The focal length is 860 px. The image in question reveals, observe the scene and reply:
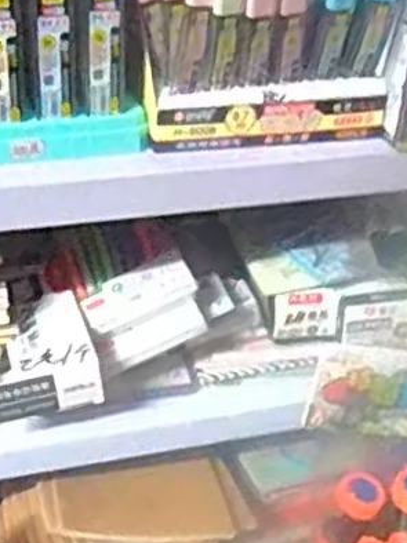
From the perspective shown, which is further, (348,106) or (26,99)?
(348,106)

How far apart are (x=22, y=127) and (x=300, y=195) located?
0.618 ft

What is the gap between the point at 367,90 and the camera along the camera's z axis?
0.56 m

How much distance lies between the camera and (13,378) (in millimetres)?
554

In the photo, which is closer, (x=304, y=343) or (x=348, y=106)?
(x=348, y=106)

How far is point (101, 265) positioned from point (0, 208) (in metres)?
0.16

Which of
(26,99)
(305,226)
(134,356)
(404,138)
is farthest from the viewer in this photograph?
(305,226)

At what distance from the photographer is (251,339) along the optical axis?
667 mm

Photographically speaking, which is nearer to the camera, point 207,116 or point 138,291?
point 207,116

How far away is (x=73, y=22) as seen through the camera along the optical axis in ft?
1.59

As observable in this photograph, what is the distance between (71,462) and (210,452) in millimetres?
139

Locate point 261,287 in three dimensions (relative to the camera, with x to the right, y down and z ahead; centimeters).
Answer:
(4.3, 1.2, 65.2)

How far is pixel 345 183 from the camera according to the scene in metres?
0.58

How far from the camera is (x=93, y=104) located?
1.686 feet

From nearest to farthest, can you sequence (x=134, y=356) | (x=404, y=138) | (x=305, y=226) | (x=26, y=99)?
(x=26, y=99), (x=404, y=138), (x=134, y=356), (x=305, y=226)

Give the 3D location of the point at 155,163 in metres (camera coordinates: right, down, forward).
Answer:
(-0.031, -0.068, 0.540)

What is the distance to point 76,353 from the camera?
56.8cm

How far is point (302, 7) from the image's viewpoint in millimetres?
499

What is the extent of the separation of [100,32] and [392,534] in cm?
42.8

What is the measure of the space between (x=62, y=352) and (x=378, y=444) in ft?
0.97

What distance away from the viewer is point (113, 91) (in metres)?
0.52

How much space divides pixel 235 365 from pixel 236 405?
0.03 metres

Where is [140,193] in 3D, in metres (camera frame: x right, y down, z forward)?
(-0.041, -0.050, 0.544)
